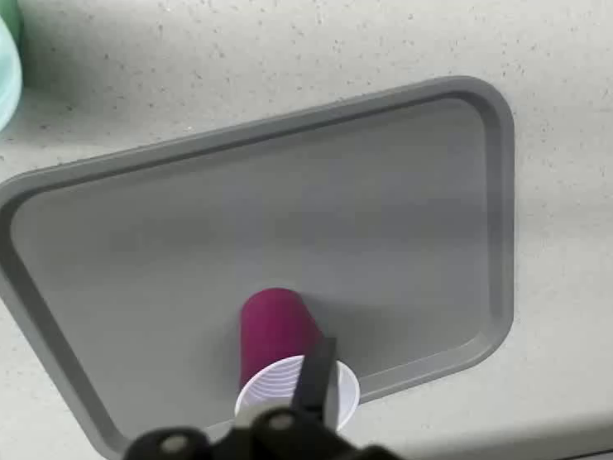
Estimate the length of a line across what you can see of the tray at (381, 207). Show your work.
True span ≈ 41.5 cm
Opposite edges: (20, 329), (514, 215)
Apparent span = √((514 - 20)² + (329 - 215)²) = 507 px
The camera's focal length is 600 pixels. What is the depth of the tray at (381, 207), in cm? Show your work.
Depth = focal length × true span / apparent span = 600 × 41.5 / 507 = 49.1 cm
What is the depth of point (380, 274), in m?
0.553
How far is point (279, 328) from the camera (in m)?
0.459
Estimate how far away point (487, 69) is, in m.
0.480
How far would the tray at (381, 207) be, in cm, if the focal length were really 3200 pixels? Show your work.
Depth = focal length × true span / apparent span = 3200 × 41.5 / 507 = 261.9 cm
